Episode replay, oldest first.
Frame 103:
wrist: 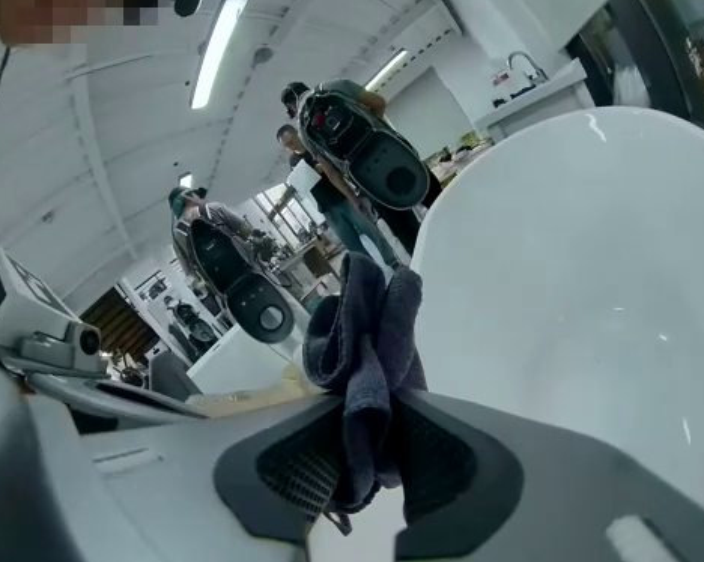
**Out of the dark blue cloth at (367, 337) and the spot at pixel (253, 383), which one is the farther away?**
the spot at pixel (253, 383)

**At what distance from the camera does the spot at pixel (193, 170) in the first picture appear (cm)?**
roughly 320.1 centimetres

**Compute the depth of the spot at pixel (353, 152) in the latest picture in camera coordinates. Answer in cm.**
roughly 112.7 centimetres

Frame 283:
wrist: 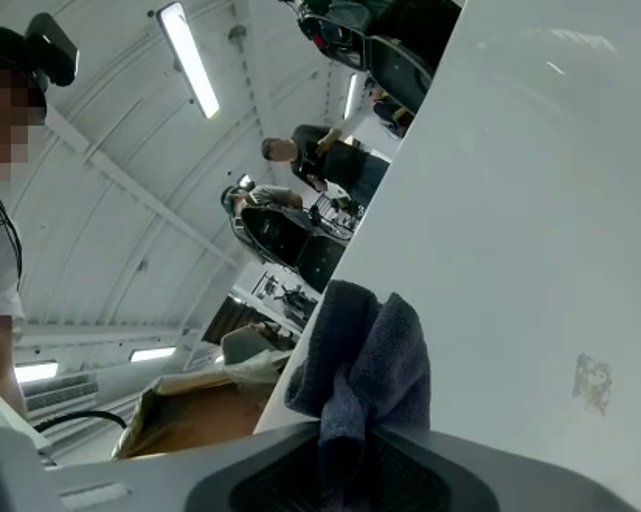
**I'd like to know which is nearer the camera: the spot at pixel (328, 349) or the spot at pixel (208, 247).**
the spot at pixel (328, 349)

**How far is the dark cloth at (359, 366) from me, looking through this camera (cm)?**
roughly 9.4 centimetres

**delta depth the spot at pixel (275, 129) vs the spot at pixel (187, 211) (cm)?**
roughly 73.4 centimetres

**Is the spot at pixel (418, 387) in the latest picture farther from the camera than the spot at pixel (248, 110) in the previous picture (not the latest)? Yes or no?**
no

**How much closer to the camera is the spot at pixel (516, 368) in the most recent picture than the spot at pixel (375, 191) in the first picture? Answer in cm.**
104.6 centimetres

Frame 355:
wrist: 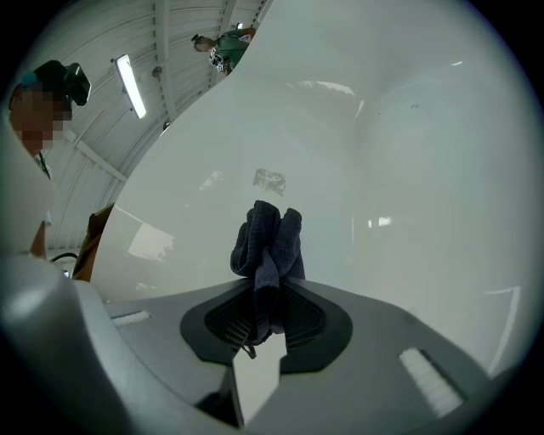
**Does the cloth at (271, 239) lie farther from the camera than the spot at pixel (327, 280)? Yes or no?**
no

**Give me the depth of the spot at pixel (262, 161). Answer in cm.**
roughly 23.6 centimetres

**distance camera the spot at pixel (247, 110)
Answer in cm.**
roughly 26.3 centimetres

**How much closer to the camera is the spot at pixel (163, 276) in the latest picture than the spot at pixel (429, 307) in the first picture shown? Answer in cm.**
28.5 centimetres

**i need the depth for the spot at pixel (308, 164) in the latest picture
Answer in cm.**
roughly 25.8 centimetres

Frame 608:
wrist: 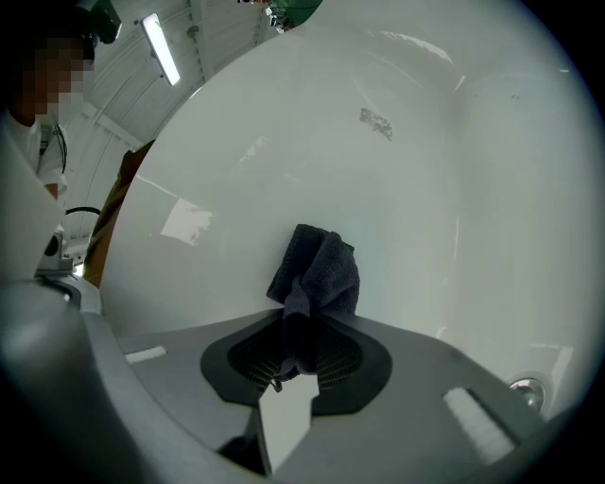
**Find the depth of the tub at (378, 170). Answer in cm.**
roughly 16.9 centimetres

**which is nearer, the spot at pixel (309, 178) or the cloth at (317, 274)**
the cloth at (317, 274)

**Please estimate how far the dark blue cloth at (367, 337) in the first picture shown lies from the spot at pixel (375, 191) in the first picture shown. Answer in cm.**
roughly 118.3 centimetres

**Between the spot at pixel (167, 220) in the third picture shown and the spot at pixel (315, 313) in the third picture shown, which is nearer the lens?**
the spot at pixel (315, 313) in the third picture shown

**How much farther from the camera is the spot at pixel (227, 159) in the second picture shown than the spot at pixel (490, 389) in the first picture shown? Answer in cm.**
302.4 centimetres

